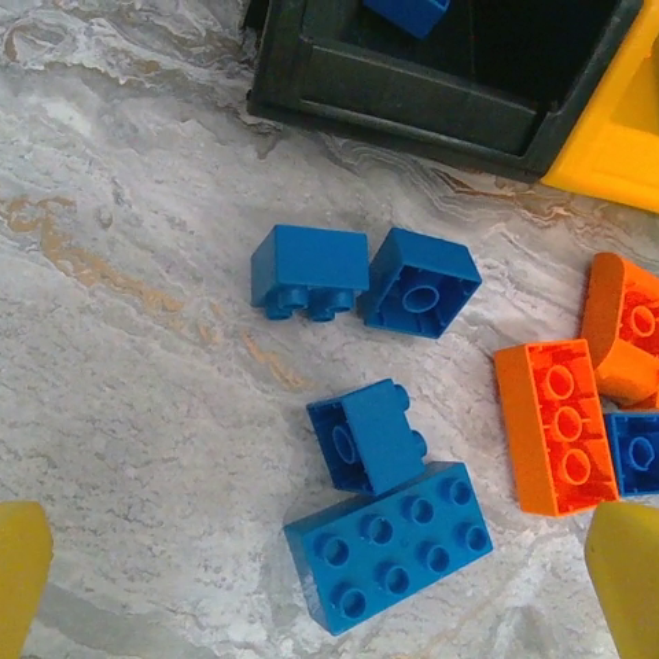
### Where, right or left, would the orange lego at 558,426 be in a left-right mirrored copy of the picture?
Left

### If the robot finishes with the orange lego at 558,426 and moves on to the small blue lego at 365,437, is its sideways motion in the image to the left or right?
Left

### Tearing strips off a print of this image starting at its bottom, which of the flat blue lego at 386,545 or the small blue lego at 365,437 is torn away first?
The flat blue lego

